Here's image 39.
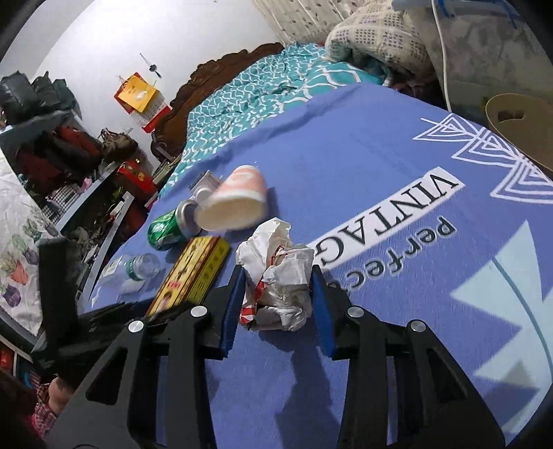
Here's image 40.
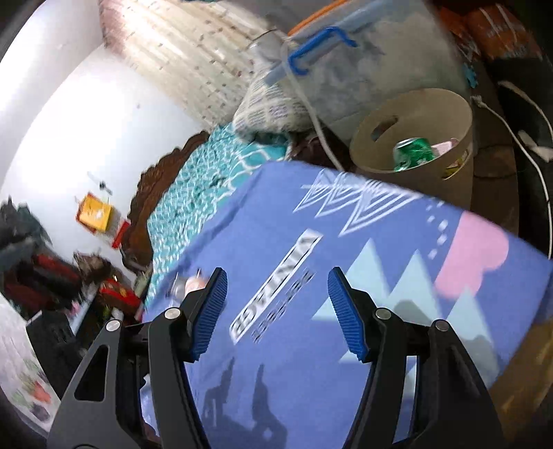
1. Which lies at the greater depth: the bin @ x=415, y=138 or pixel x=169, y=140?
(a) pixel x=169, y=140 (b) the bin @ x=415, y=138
(a)
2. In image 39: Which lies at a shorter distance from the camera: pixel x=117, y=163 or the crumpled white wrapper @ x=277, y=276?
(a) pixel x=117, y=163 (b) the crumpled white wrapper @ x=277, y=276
(b)
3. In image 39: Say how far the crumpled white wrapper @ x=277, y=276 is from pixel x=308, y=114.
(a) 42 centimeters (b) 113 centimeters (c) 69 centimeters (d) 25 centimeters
(a)
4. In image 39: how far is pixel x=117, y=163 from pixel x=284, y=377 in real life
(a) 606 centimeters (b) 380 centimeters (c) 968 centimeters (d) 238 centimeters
(d)
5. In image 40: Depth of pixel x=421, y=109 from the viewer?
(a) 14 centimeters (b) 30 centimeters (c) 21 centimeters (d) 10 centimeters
(b)
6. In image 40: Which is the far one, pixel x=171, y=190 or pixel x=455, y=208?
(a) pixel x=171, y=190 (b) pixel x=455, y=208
(a)
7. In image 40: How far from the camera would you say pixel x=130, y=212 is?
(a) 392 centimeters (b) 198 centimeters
(b)
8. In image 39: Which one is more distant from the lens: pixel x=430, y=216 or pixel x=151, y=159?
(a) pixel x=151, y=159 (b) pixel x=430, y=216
(a)
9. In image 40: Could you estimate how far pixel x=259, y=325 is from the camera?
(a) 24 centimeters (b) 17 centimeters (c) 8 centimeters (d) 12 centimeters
(a)
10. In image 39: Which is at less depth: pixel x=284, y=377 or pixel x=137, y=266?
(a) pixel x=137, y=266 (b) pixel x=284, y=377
(b)
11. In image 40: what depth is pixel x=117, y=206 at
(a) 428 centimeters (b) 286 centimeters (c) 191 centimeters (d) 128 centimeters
(c)
